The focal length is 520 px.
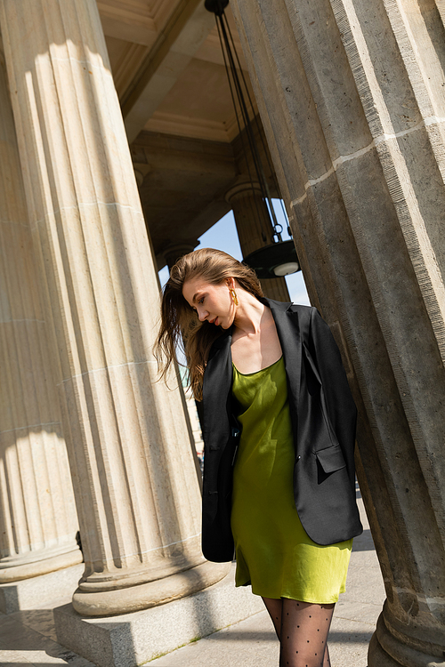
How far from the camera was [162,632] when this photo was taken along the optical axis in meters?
4.19

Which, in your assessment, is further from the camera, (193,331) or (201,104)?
(201,104)

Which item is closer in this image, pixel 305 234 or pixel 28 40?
pixel 305 234

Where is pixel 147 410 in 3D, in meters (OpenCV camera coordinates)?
(-0.69, 0.71, 4.84)

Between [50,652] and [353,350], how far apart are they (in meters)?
4.29

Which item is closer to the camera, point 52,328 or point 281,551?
point 281,551

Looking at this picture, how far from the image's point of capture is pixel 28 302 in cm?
791

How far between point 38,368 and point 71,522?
88.3 inches

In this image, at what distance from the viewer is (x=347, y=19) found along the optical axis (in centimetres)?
219

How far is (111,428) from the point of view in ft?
15.4

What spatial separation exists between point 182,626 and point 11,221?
626 cm

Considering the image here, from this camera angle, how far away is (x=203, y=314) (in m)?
2.45

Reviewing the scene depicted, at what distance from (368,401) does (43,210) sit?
13.4 feet

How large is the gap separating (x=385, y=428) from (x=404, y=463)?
0.16 metres

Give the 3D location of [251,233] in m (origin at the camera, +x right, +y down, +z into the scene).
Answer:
(0.94, -3.26, 17.06)

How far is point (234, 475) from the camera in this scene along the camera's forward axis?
7.58 feet

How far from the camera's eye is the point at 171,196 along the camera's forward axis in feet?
58.9

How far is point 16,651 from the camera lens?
4.99 meters

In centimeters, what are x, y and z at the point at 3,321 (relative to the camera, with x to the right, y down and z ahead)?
(-320, -18, 765)

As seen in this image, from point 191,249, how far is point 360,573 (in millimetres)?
17340

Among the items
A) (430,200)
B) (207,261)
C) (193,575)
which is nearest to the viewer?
(430,200)

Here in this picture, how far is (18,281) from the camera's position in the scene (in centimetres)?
791

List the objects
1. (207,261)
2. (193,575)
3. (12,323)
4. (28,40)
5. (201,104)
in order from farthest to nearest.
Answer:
(201,104), (12,323), (28,40), (193,575), (207,261)
